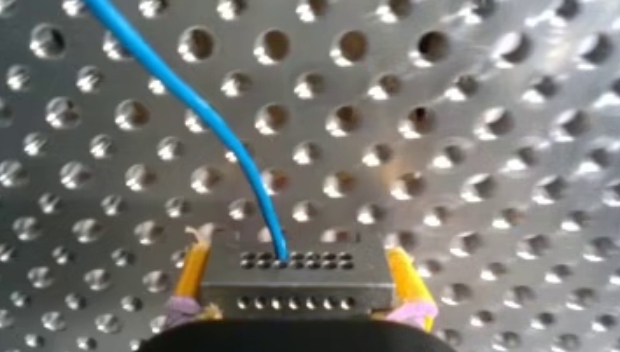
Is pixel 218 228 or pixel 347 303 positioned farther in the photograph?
pixel 218 228

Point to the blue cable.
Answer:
(172, 83)

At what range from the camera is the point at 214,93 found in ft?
0.47

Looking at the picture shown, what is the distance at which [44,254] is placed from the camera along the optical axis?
0.17m

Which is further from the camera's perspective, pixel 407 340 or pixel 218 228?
pixel 218 228

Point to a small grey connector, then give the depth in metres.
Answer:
(298, 275), 0.112 metres

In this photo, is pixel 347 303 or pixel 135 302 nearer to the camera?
pixel 347 303

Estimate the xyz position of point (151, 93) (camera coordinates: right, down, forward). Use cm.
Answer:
(-4.4, -2.3, 14.5)

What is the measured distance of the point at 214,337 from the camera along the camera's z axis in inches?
3.15

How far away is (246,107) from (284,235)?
4.4 cm

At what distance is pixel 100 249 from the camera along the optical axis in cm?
17.2

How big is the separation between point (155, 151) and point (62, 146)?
2.8cm

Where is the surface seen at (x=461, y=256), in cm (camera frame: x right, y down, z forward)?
(4.8, 2.5, 16.8)

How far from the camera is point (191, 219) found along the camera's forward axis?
0.17 meters

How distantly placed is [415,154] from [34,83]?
0.356 feet

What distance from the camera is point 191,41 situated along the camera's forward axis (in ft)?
0.46

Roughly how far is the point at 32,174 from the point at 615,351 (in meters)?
0.20

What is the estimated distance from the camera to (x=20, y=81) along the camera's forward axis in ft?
0.48

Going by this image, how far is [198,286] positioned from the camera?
0.378 feet
